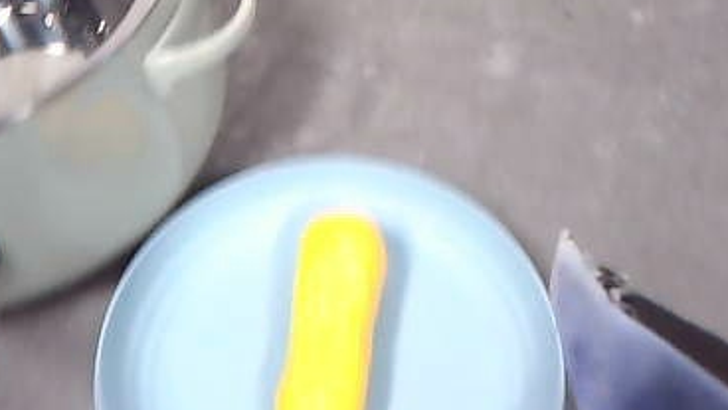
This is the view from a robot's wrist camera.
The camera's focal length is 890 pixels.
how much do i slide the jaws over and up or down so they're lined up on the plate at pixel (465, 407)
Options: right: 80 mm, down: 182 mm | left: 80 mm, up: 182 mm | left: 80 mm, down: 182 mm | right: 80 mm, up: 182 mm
right: 80 mm, down: 182 mm
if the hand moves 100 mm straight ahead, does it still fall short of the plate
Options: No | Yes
Yes
